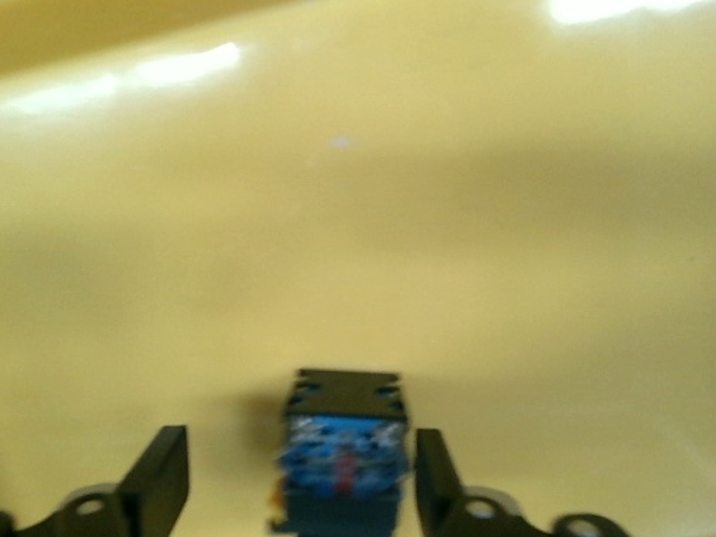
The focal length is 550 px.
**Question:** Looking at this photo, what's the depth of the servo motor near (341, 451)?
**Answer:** Approx. 152 millimeters

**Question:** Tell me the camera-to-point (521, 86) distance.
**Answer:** Approx. 151 millimeters

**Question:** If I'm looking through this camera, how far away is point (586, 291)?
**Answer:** Approx. 167 millimeters

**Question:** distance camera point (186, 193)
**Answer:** Approx. 159 millimeters

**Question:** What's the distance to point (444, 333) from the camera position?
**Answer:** Approx. 171 millimeters

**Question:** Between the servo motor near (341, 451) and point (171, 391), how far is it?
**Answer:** Approx. 61 millimeters

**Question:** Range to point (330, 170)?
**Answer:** Approx. 157 millimeters

